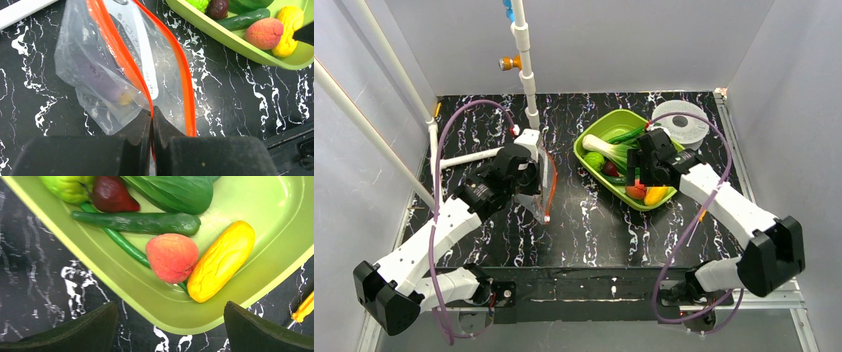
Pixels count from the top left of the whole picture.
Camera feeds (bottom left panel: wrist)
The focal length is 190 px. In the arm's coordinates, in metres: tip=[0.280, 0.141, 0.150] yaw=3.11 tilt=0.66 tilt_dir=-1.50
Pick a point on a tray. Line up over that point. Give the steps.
Tray: at (290, 227)
Going straight down, the gripper lands at: (175, 281)
Error right in the image ≈ 0.150 m
Error up in the image ≈ 0.067 m
Image right, in the arm's axes = (cos(yaw), sin(yaw)) = (cos(3.11), sin(3.11)) = (-1.000, 0.032)
Image up, in the arm's axes = (-sin(yaw), cos(yaw)) = (-0.032, -1.000)
Move = error right × image right + error up × image up = 0.150 × (-1.000, 0.032) + 0.067 × (-0.032, -1.000) = (-0.152, -0.062) m
Goal = tip + move = (0.280, 0.141) + (-0.152, -0.062) = (0.128, 0.079) m
Distance to move = √((-0.152)² + (-0.062)²) = 0.164 m
Lined up before the move (within 0.02 m)? 0.164 ≥ 0.02, so no
